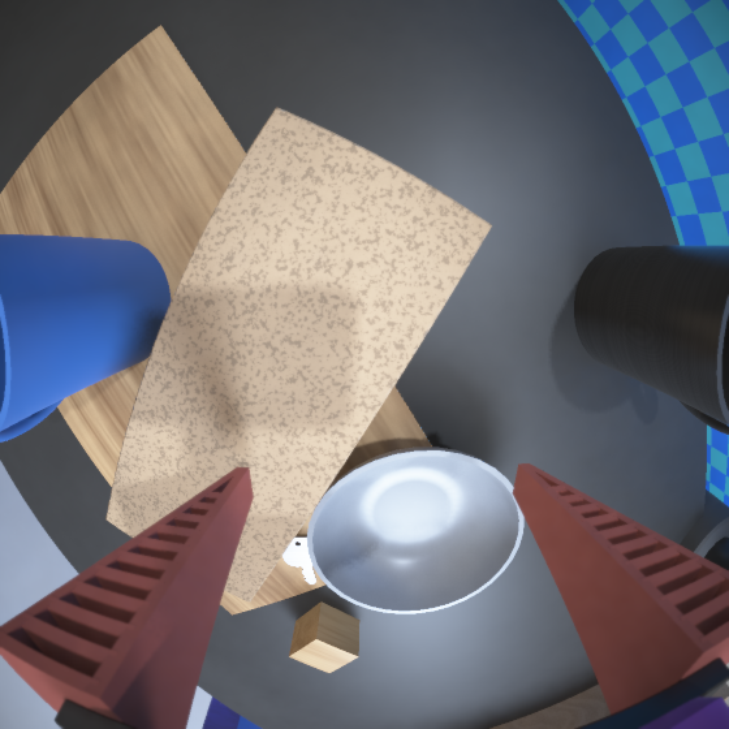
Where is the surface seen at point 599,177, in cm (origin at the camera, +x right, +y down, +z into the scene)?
(13.6, -10.8, 16.9)

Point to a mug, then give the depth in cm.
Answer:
(661, 322), 11.6 cm

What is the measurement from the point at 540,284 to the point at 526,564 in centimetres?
19.8

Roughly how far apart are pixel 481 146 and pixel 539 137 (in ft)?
0.122

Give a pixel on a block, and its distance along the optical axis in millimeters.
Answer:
(326, 638), 210 millimeters

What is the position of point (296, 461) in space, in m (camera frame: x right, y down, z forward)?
(-0.024, 0.034, 0.128)

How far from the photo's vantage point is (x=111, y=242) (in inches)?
5.94

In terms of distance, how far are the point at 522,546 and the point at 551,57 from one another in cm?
32.1

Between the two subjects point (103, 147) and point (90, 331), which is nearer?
point (90, 331)

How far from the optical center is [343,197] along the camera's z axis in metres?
0.107

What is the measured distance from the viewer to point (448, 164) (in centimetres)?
17.1

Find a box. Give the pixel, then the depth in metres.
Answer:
(288,333), 0.117 metres

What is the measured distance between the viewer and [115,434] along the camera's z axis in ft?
0.678

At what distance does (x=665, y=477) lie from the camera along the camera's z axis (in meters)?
0.217

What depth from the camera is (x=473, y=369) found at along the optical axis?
19.7cm

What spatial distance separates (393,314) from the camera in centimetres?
11.5

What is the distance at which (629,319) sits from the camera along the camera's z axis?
0.138 meters

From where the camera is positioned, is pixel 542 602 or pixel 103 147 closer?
pixel 103 147

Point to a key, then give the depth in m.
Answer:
[301,557], 0.222 m

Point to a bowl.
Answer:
(414, 530)

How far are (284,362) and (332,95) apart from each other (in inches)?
5.82
